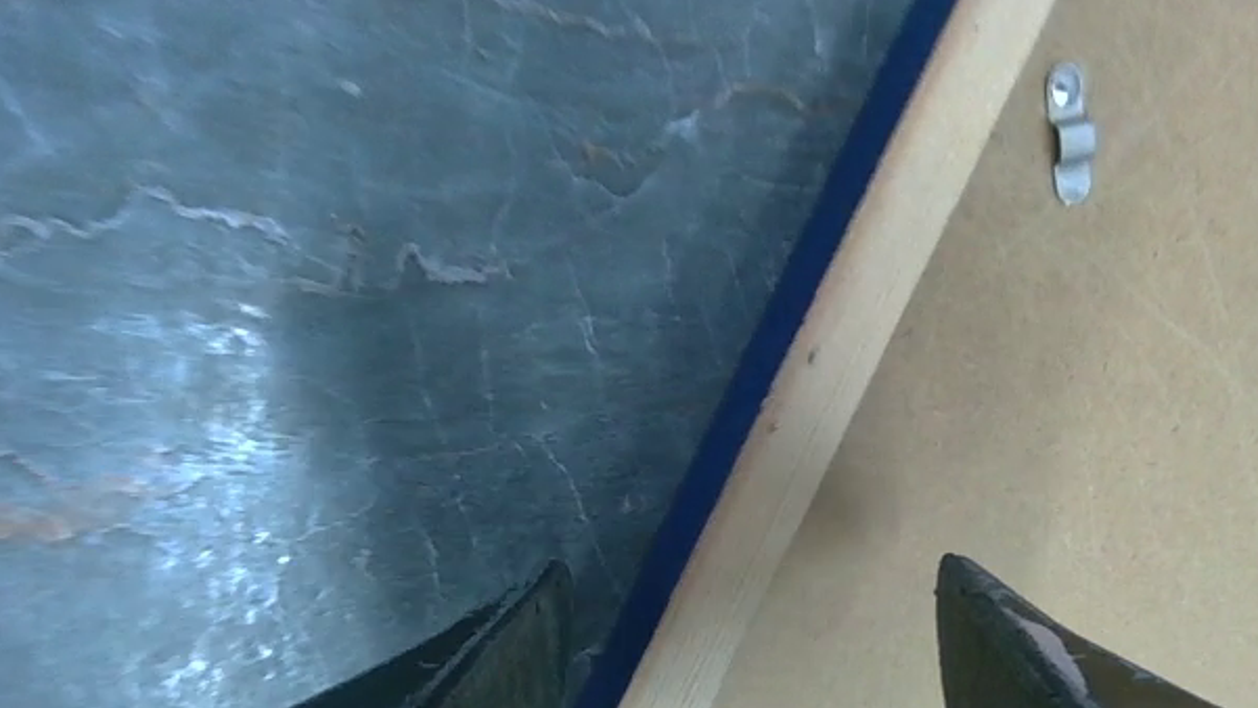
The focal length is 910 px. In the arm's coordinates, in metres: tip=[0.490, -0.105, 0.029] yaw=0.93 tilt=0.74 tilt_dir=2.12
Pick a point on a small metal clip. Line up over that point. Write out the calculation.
Small metal clip: at (1066, 86)
Going straight down, the gripper lands at: (746, 575)
Error right in the image ≈ 0.060 m
Error up in the image ≈ 0.081 m
Image right, in the arm's axes = (cos(yaw), sin(yaw)) = (cos(0.93), sin(0.93)) = (0.598, 0.802)
Image up, in the arm's axes = (-sin(yaw), cos(yaw)) = (-0.802, 0.598)
Move = error right × image right + error up × image up = 0.060 × (0.598, 0.802) + 0.081 × (-0.802, 0.598) = (-0.029, 0.097) m
New position = tip + move = (0.490, -0.105) + (-0.029, 0.097) = (0.461, -0.008) m
Length of the move = √((-0.029)² + 0.097²) = 0.101 m
Lined up to begin with (within 0.02 m)? 0.101 ≥ 0.02, so no
